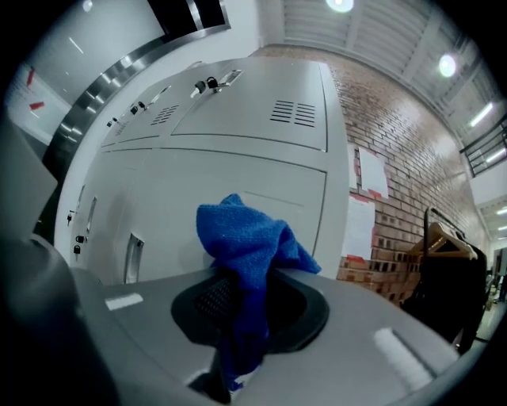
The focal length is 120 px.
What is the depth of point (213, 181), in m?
0.136
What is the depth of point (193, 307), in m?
0.042
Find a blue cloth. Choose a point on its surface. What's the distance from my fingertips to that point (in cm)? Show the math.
Where the fingertips would meet: pixel (246, 258), depth ≈ 10.7 cm
Blue cloth: pixel (245, 241), depth ≈ 7.6 cm
Forward = object depth − fingertip depth = 7.6 − 10.7 = -3.1 cm
Right of the fingertips ≈ 0.2 cm
Down from the fingertips ≈ -2.7 cm
Straight-line distance = √(forward² + right² + down²) = √((-3.1)² + 0.2² + (-2.7)²) = 4.1 cm
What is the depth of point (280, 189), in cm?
12.3
